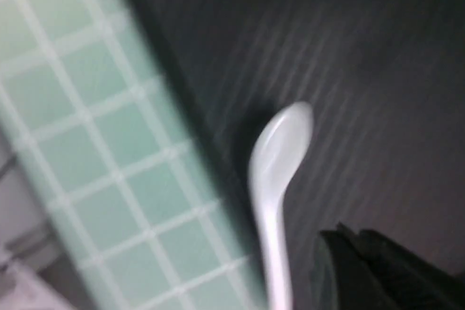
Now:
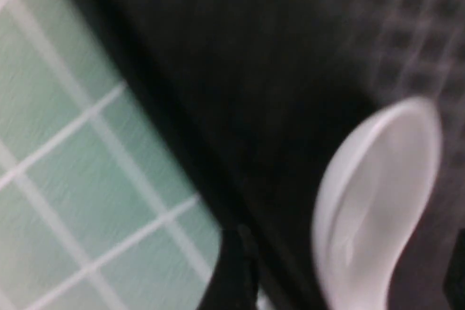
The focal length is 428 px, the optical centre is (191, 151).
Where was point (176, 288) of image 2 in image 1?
[171, 190]
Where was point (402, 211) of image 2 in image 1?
[299, 155]
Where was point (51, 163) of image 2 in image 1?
[109, 103]
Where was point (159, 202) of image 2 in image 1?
[167, 139]
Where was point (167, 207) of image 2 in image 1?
[172, 142]
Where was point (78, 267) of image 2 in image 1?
[109, 172]
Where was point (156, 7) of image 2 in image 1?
[191, 27]
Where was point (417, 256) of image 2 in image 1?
[302, 182]
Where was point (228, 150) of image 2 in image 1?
[216, 112]
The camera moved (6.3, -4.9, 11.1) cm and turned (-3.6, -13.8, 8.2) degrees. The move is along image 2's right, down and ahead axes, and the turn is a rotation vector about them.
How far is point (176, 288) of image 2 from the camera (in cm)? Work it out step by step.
Same point in image 1: (171, 190)
Lens distortion: small
Corrected for the turn = (171, 190) rotated by (3.6, 13.8, -8.2) degrees = (279, 158)
Shift in y = 158 - 288 = -130 px
Pixels from centre = 158 - 151 = 7 px
Depth = (focal length · move down - pixels from centre · move ahead) / shift = (428 · (-4.9) - 7 · 11.1) / (-130) = (-2097.2 - 77.7) / (-130) = -2174.9 / (-130) = 16.7 cm
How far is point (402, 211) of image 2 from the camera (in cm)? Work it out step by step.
Same point in image 1: (299, 155)
Lens distortion: small
Corrected for the turn = (299, 155) rotated by (3.6, 13.8, -8.2) degrees = (416, 102)
Shift in y = 102 - 211 = -109 px
Pixels from centre = 102 - 151 = -49 px
Depth = (focal length · move down - pixels from centre · move ahead) / shift = (428 · (-4.9) - (-49) · 11.1) / (-109) = (-2097.2 - (-543.9)) / (-109) = -1553.3 / (-109) = 14.3 cm
